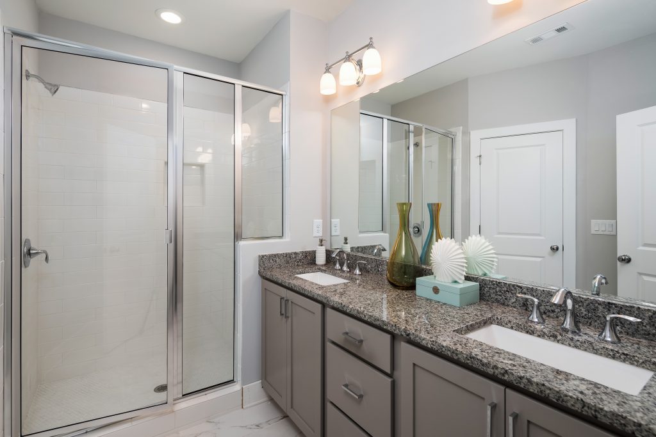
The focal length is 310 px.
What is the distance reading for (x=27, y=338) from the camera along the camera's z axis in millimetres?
1528

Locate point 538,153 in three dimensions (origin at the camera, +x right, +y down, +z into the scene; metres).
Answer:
(0.81, -0.25, 1.21)

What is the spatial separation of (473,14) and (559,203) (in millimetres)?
909

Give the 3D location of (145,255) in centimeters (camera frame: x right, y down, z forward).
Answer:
(-108, 22, 185)

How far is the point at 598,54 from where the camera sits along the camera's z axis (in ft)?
3.48

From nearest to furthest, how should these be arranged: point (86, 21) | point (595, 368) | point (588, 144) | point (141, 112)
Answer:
point (595, 368)
point (588, 144)
point (141, 112)
point (86, 21)

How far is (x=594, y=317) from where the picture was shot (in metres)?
1.03

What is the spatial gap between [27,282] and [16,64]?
1.03 metres

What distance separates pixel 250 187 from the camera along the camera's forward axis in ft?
6.80

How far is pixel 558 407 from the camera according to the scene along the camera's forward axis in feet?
2.31

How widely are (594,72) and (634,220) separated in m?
0.52

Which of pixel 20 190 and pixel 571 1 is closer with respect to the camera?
pixel 571 1

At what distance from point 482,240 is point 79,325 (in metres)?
2.16

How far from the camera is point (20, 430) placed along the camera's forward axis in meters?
1.51

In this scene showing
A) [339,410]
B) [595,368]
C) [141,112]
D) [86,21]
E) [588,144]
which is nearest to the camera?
[595,368]

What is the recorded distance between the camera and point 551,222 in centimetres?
119

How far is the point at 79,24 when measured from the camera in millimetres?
2232

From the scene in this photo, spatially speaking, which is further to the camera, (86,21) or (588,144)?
(86,21)

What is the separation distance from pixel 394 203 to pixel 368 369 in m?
0.97

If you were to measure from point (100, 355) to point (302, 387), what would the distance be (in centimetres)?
119

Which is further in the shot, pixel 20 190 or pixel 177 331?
pixel 177 331

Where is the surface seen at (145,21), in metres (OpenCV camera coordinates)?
(-1.30, -1.40, 2.23)

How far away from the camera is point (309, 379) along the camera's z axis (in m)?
1.53
